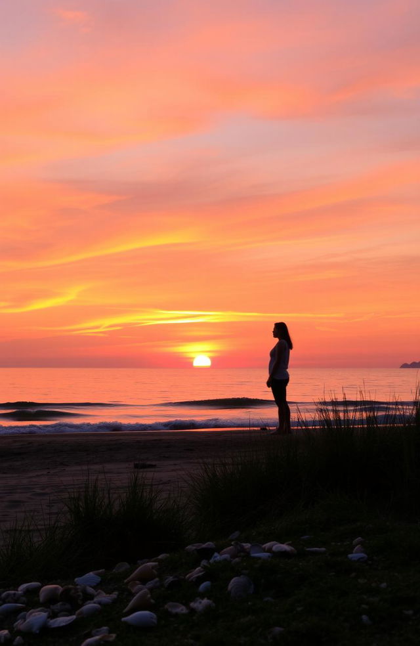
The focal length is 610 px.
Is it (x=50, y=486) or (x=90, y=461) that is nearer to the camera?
(x=50, y=486)

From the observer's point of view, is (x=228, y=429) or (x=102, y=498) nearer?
(x=102, y=498)

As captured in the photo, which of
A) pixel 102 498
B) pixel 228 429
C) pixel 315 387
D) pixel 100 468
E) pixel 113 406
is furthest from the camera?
pixel 315 387

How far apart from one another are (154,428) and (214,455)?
10840 millimetres

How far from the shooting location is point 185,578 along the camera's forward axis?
3.59 metres

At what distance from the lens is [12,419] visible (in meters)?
25.4

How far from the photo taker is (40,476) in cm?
875

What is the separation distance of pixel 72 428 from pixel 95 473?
11124 millimetres

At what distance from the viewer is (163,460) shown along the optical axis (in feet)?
33.1

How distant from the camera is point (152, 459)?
10.3 metres

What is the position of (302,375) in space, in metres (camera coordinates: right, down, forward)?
(10.97, 6.24, 72.62)

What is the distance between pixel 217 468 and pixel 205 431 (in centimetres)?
955

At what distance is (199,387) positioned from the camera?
47.7 m

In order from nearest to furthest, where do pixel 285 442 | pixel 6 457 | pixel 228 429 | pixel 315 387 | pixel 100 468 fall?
pixel 285 442 < pixel 100 468 < pixel 6 457 < pixel 228 429 < pixel 315 387

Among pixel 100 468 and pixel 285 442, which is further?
pixel 100 468

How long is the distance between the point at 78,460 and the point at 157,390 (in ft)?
107

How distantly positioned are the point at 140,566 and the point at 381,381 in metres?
52.8

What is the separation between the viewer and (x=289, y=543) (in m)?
4.06

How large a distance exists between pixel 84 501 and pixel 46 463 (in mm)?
5924

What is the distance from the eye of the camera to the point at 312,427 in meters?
6.58

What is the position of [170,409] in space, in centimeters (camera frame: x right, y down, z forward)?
(-189, 420, 2969)

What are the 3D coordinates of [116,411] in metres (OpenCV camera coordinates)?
(-4.38, 4.13, 28.80)

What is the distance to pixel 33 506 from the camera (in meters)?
6.54
